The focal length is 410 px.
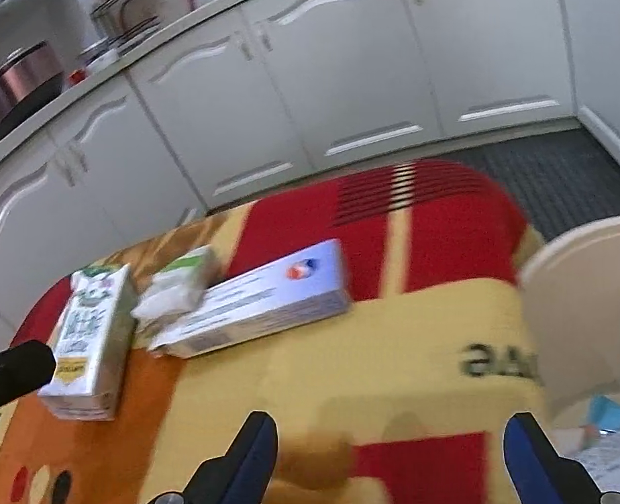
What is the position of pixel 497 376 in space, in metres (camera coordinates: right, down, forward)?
(0.079, 0.052, 0.156)

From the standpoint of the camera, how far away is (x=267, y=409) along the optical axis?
0.639 feet

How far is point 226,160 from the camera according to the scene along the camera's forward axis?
1.471m

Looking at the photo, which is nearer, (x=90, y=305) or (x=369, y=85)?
(x=90, y=305)

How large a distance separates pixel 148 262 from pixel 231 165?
1.150m

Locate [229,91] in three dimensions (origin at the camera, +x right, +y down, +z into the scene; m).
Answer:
(-0.279, -0.533, 1.290)

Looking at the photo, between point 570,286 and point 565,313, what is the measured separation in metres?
0.030

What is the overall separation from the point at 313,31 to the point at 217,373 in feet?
3.834

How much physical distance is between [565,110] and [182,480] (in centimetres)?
143.8

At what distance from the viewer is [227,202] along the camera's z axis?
1.581 m

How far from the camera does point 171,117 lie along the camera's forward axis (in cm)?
136.9

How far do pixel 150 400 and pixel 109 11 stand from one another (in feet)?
6.508

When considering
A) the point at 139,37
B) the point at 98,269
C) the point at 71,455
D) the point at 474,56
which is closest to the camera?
the point at 71,455

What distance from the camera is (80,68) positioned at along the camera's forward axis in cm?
140.8

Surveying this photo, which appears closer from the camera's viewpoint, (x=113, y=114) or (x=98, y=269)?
(x=98, y=269)

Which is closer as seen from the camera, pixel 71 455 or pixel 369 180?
pixel 71 455

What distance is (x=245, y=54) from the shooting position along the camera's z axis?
3.943ft

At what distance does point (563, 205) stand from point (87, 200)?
4.167ft

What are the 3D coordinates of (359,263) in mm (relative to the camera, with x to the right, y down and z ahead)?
(30, 7, 247)

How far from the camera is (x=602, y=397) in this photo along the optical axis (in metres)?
0.373

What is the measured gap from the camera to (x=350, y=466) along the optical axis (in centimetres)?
15.3

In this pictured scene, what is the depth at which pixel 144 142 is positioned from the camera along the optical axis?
131.4 centimetres

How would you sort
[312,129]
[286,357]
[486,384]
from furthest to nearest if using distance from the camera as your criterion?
[312,129] → [286,357] → [486,384]
